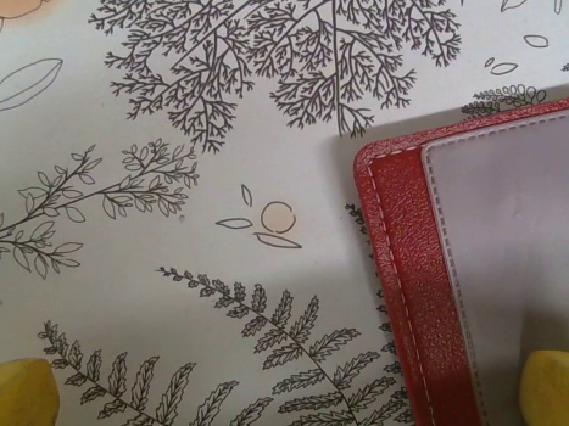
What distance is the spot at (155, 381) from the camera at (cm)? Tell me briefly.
In camera coordinates, the spot at (155, 381) has a depth of 10.2 centimetres.
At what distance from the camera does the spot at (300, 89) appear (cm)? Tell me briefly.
In this image, the depth of the spot at (300, 89) is roughly 10.9 centimetres.
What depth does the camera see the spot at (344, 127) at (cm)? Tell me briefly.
The spot at (344, 127) is at a depth of 10.7 centimetres.
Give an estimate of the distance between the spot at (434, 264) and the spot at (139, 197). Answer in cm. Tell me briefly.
The estimated distance from the spot at (139, 197) to the spot at (434, 264) is 6.6 centimetres.
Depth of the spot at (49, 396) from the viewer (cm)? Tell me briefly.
The camera is separated from the spot at (49, 396) by 9.9 centimetres.
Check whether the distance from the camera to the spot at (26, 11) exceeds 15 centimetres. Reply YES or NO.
NO
